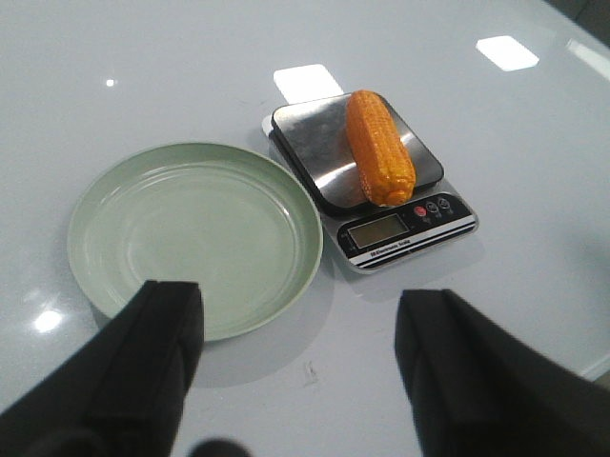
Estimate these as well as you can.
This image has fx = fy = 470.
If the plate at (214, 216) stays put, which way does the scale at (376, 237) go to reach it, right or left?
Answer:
left
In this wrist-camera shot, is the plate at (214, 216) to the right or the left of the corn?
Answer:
left
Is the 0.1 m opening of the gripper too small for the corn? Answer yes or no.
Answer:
no
